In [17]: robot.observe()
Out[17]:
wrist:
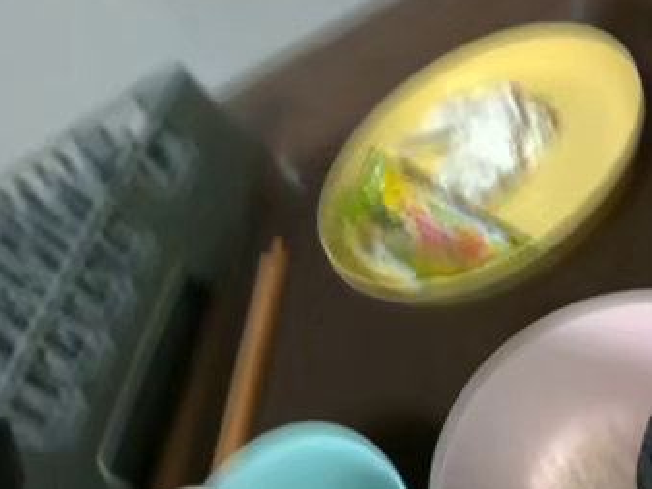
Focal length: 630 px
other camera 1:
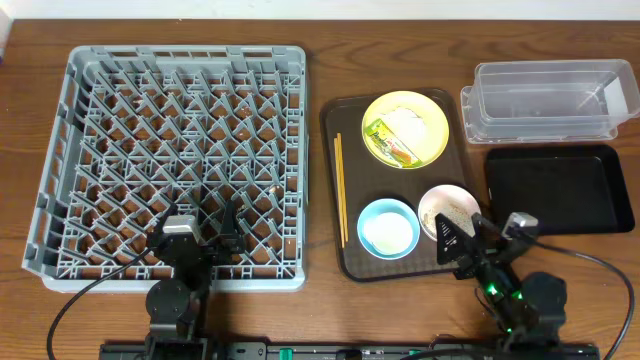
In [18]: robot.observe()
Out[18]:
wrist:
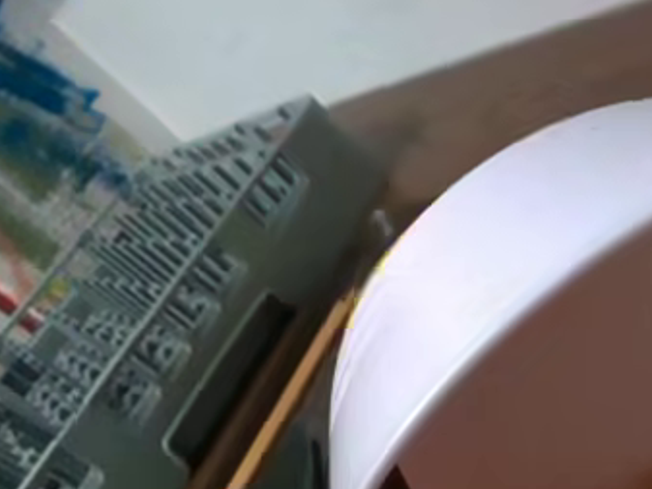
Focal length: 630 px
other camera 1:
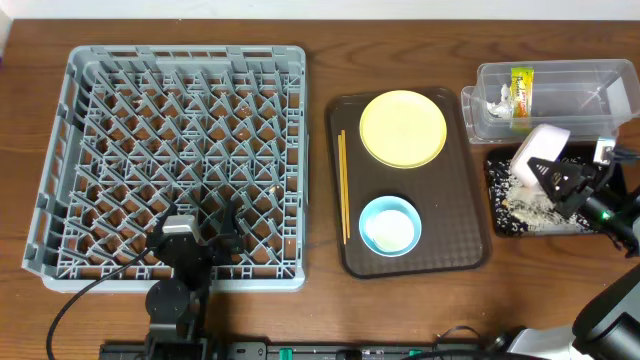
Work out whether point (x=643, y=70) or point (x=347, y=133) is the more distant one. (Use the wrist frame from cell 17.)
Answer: point (x=347, y=133)
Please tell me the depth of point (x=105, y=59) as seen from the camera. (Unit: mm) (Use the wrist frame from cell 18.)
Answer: approximately 1122 mm
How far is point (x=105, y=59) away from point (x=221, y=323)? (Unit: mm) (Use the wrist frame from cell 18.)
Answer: approximately 800 mm
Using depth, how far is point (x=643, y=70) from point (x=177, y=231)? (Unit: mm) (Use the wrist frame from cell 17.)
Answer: approximately 305 mm
